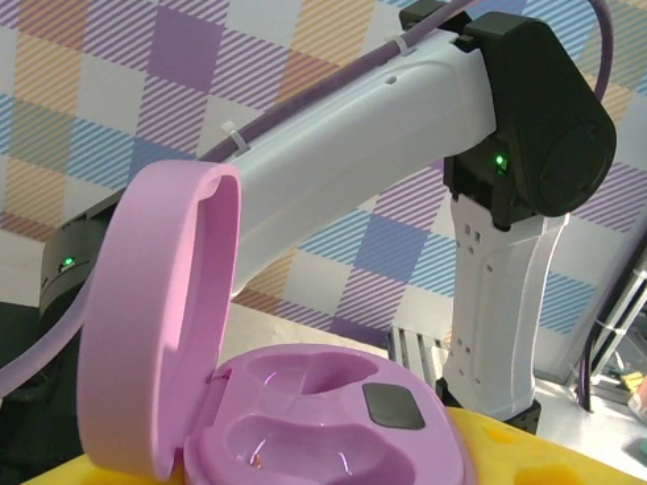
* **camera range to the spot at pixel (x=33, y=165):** 75.0 centimeters.
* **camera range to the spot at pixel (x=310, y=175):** 24.2 centimeters.
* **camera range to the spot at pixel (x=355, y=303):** 79.4 centimeters.
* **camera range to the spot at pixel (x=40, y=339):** 22.3 centimeters.
